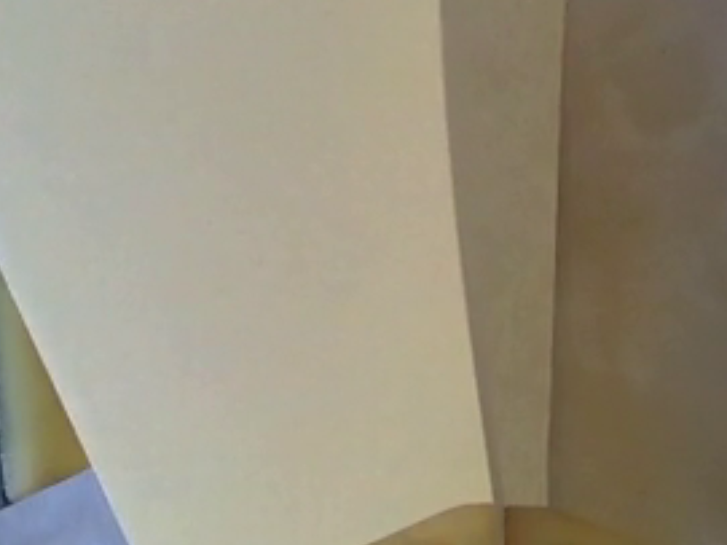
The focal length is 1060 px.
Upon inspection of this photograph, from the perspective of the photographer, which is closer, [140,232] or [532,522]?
[532,522]

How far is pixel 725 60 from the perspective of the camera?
10.0cm

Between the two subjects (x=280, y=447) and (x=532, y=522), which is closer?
(x=532, y=522)

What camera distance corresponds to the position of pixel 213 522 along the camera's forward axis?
0.400ft

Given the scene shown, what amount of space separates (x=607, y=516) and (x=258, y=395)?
4.3 centimetres

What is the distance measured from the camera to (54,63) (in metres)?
0.106

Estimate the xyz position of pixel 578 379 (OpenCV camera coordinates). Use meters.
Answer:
(0.025, 0.013, 0.124)

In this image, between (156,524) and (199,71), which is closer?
(199,71)

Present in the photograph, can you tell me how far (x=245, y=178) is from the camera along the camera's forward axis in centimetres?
10.7

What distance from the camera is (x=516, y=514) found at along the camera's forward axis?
90mm

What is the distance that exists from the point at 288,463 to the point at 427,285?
0.082ft

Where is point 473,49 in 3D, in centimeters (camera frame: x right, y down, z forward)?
(1.1, -2.3, 10.5)

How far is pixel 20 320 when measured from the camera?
118 mm

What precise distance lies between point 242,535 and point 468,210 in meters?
0.044

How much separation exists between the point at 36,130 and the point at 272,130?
24mm

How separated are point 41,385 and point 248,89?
41mm

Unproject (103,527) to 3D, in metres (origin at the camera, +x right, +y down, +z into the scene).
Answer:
(-0.063, 0.062, 0.275)

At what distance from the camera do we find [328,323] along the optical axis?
111 millimetres

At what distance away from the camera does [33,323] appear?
11.7 cm

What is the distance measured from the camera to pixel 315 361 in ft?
0.369

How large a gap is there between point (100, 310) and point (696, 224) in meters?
0.062
